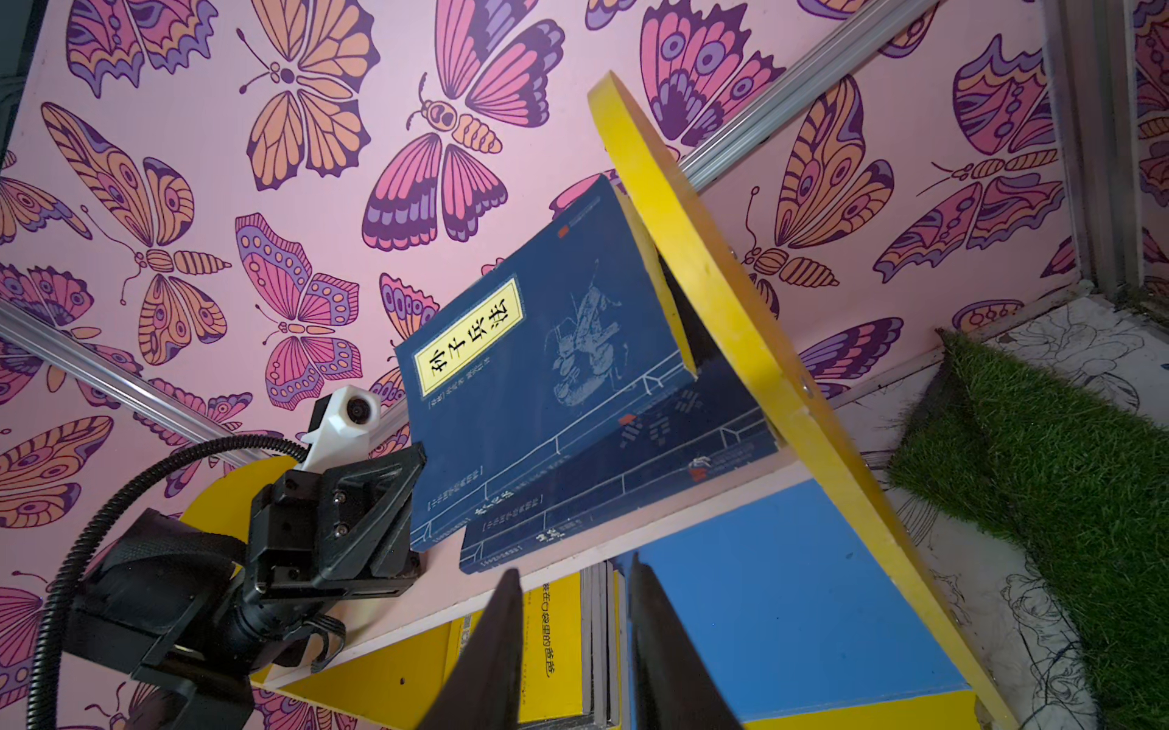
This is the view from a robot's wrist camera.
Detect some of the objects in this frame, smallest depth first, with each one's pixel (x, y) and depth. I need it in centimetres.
- yellow wooden bookshelf: [688, 239]; 12.5 cm
- yellow book: [623, 709]; 39.9 cm
- yellow book: [552, 678]; 40.0 cm

